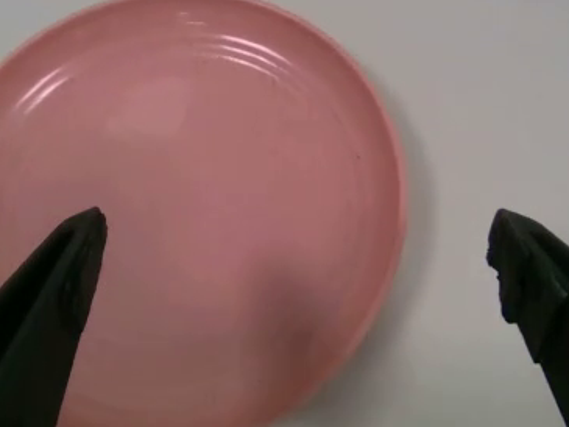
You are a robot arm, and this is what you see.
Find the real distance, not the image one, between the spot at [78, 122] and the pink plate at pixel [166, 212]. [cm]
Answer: About 5.4 centimeters.
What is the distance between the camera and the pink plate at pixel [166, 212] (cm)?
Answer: It's about 19.9 centimeters away.
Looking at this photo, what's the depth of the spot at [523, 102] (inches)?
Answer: Somewhere near 8.0 inches.
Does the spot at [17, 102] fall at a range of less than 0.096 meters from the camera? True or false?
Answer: False.
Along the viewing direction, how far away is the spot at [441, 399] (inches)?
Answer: That's 6.6 inches.
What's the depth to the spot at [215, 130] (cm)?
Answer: Approximately 20.7 centimeters.
